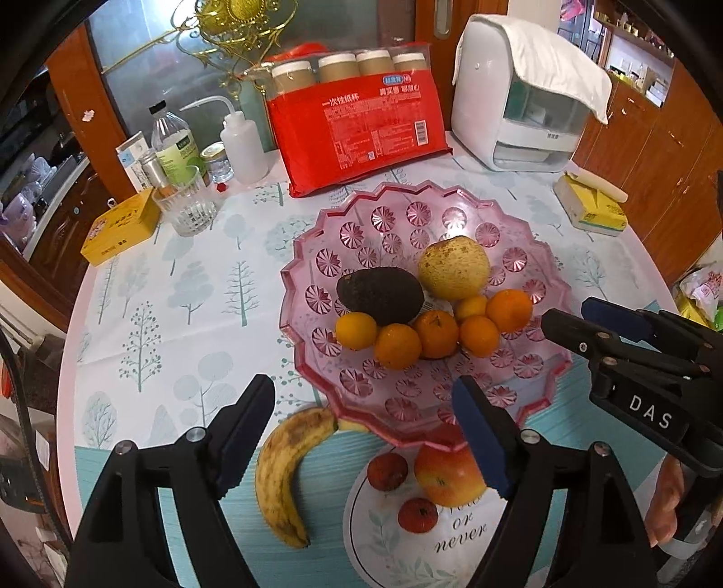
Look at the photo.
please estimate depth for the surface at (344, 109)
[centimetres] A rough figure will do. 31 cm
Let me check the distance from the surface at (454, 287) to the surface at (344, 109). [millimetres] 276 mm
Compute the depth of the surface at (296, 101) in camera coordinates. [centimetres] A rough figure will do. 28 cm
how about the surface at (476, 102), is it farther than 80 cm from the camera No
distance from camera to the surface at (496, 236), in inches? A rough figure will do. 11 in
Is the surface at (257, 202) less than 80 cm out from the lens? Yes
